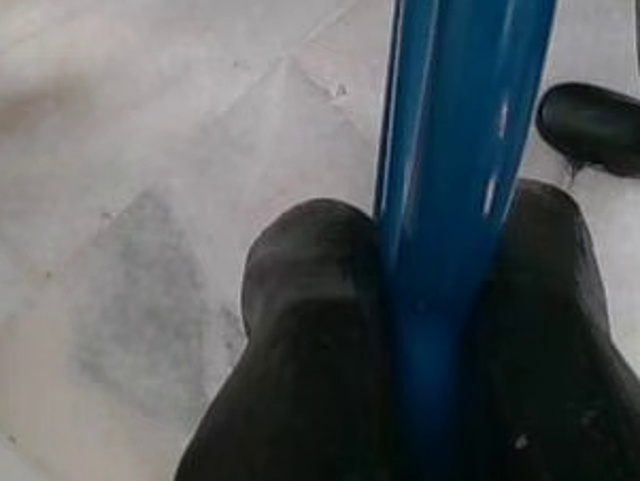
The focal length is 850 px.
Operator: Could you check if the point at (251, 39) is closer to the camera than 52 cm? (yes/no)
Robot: no
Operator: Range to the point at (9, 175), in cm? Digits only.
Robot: 81.1
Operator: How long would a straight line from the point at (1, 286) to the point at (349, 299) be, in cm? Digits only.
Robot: 79.3
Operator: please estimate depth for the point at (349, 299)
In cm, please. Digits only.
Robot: 7.1
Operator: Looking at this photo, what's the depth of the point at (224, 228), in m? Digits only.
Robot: 0.783
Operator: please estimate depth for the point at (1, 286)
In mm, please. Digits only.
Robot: 806
